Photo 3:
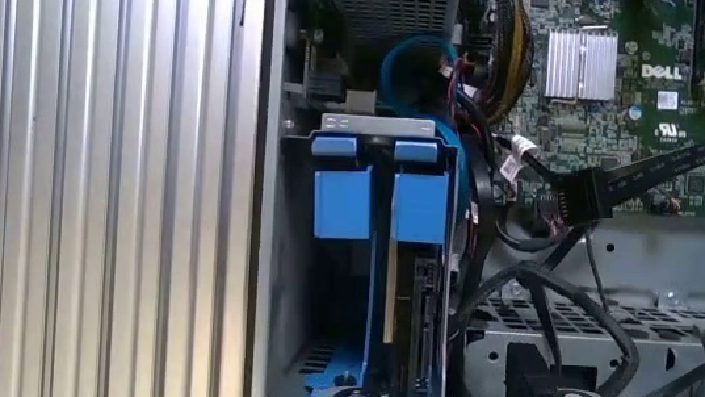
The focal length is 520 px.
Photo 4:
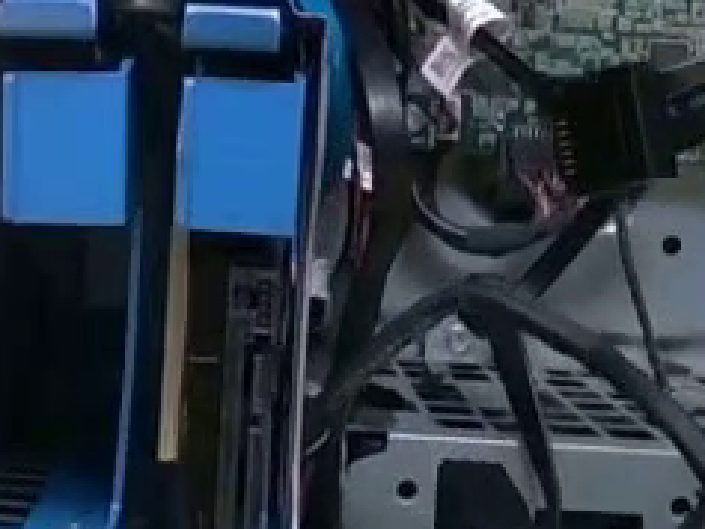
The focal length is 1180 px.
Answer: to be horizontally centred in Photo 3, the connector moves left.
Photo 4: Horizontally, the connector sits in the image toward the right.
